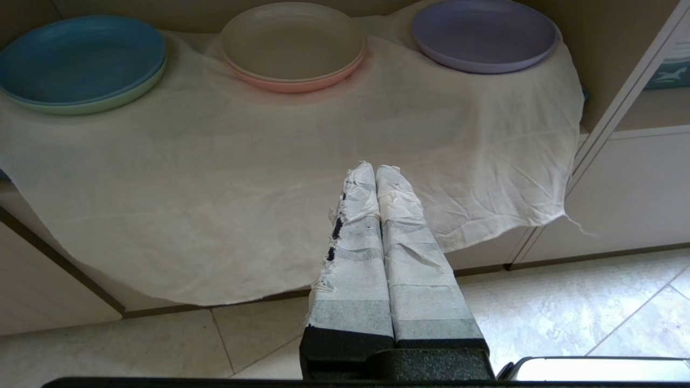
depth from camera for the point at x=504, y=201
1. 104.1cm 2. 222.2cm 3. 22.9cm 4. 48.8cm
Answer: 4
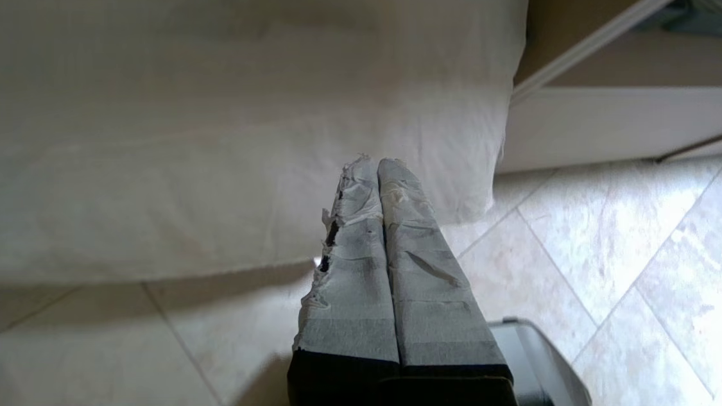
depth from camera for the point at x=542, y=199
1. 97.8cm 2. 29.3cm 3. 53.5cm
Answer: 1
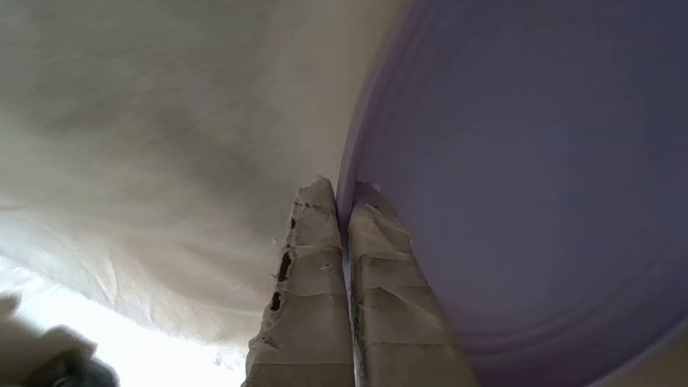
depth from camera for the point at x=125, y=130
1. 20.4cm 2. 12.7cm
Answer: 2
